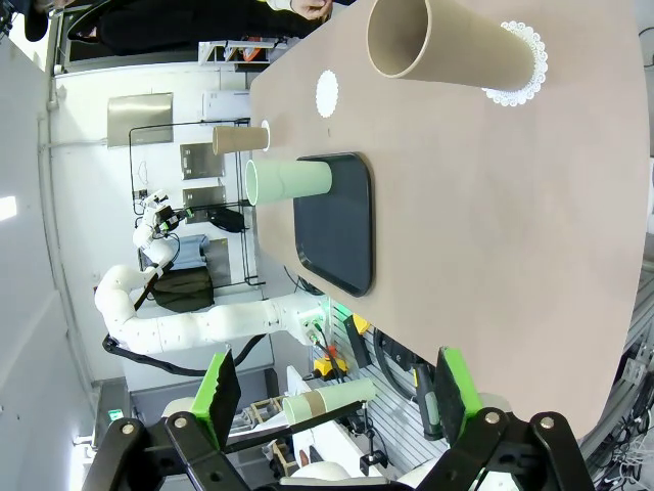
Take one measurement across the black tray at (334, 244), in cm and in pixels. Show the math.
Actual size ≈ 26.3 cm
Opposite edges: (332, 155), (335, 285)
Apparent size = √((335 − 332)² + (285 − 155)²) = 130 px
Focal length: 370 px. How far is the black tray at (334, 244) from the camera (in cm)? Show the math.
Distance = focal length × actual size / apparent size = 370 × 26.3 / 130 = 74.9 cm
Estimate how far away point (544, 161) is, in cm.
32.1
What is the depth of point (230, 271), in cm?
454.4
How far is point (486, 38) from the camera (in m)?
0.250
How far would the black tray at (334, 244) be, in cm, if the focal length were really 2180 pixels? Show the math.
Distance = focal length × actual size / apparent size = 2180 × 26.3 / 130 = 441.0 cm
